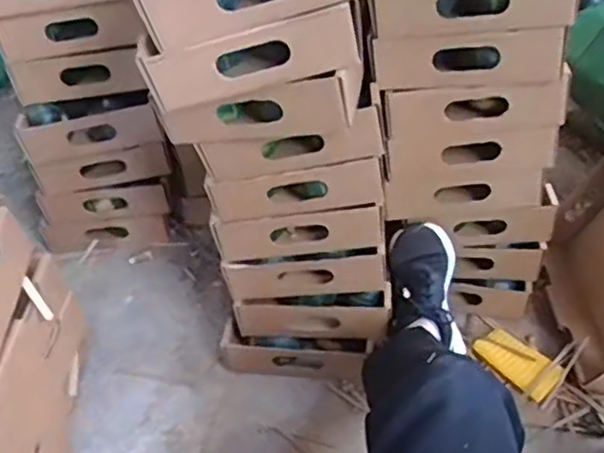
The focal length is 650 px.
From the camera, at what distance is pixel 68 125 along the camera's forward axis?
1.03m

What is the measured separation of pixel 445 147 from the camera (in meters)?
0.84

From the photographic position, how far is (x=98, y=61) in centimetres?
100.6

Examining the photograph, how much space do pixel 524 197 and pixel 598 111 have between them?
1.435ft

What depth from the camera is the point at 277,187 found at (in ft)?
2.66

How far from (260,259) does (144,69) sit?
30.8cm

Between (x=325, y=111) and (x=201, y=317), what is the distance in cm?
48.2

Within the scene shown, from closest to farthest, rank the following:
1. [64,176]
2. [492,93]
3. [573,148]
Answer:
[492,93], [64,176], [573,148]

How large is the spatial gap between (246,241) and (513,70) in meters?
0.39

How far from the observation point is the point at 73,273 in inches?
44.22

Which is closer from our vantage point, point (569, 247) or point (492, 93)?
point (492, 93)

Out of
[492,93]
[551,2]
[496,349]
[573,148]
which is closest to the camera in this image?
[551,2]

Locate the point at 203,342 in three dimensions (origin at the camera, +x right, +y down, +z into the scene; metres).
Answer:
(-0.153, 0.183, 1.016)

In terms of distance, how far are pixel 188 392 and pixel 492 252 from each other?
0.49m

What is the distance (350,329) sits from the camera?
2.997 ft

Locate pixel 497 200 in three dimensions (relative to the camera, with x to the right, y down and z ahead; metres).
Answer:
(0.273, -0.035, 0.903)

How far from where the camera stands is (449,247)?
0.94 metres

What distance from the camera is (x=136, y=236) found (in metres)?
1.17

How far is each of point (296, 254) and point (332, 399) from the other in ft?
0.78

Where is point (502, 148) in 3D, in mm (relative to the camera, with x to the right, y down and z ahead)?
(257, -99, 831)

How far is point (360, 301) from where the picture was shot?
91.2 cm

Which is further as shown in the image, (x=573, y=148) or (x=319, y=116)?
(x=573, y=148)

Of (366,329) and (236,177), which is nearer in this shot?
(236,177)
